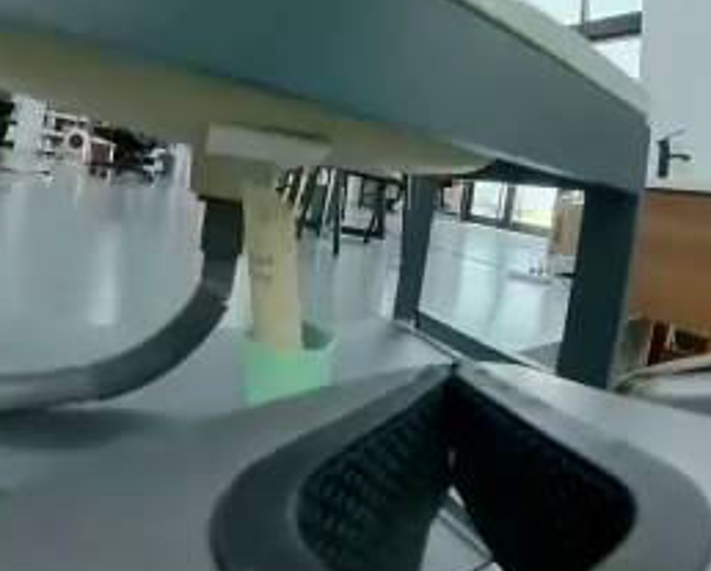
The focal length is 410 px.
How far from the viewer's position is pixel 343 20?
17.1 cm

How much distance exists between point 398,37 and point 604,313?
0.360 metres

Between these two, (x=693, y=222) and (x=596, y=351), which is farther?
(x=693, y=222)

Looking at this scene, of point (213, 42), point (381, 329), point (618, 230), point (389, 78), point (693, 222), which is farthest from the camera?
point (693, 222)

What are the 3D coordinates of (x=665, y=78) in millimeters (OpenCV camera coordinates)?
(2838, -1790, 2795)

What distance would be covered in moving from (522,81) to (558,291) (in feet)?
5.900

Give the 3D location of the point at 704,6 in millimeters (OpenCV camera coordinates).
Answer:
(3109, -2371, 2306)

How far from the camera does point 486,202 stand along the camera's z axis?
17.399 ft

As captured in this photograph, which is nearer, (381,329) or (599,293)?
(599,293)

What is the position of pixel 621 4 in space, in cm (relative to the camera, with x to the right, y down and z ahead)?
(294.3, -307.1, 329.1)

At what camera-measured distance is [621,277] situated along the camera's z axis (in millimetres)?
376

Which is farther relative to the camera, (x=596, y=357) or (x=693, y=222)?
(x=693, y=222)

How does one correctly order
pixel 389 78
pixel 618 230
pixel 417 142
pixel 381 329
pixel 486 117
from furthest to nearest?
pixel 381 329 > pixel 618 230 > pixel 417 142 > pixel 486 117 > pixel 389 78

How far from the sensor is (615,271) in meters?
0.381

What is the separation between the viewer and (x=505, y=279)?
1970mm

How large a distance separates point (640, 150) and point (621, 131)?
4.9 cm

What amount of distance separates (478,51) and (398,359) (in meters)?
0.418

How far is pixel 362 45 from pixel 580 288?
364mm

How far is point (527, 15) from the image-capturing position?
0.216 m

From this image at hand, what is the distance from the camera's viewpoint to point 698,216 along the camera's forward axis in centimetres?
80.1

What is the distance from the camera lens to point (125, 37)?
137 mm

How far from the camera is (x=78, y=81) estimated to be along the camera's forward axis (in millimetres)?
204

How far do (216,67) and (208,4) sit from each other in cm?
2.7
